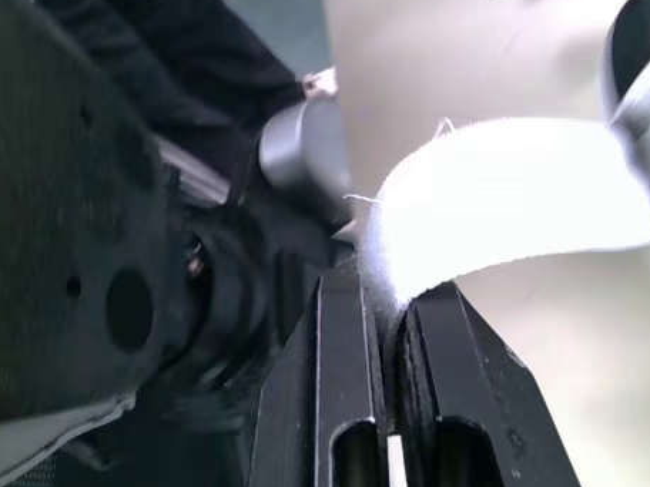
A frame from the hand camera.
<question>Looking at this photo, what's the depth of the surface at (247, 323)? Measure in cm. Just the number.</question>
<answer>27.9</answer>
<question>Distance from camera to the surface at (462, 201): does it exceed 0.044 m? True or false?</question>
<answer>True</answer>
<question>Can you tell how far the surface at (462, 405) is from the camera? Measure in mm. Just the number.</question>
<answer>64</answer>
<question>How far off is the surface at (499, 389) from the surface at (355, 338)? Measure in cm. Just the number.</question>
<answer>1.9</answer>
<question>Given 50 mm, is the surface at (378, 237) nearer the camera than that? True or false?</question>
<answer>False</answer>
